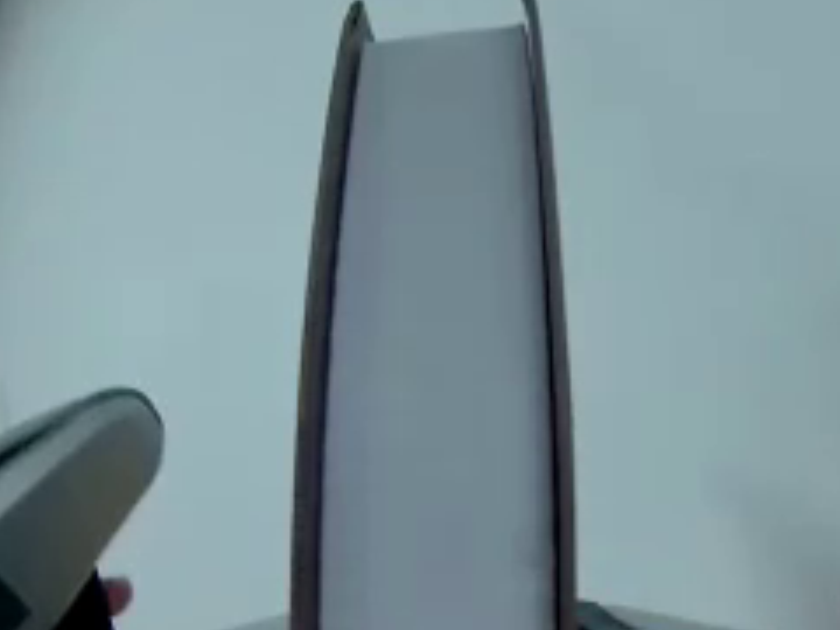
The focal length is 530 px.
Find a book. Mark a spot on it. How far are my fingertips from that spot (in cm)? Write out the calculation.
Where the fingertips would meet: pixel (443, 577), depth ≈ 10.7 cm
Book: pixel (439, 495), depth ≈ 8.4 cm
Ahead = object depth - fingertip depth = 8.4 - 10.7 = -2.3 cm
Right of the fingertips ≈ 0.1 cm
Down from the fingertips ≈ -2.6 cm
Straight-line distance = √(ahead² + right² + down²) = √((-2.3)² + 0.1² + (-2.6)²) = 3.5 cm
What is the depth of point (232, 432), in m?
0.668
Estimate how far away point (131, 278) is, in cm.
74.7
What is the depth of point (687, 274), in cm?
43.5
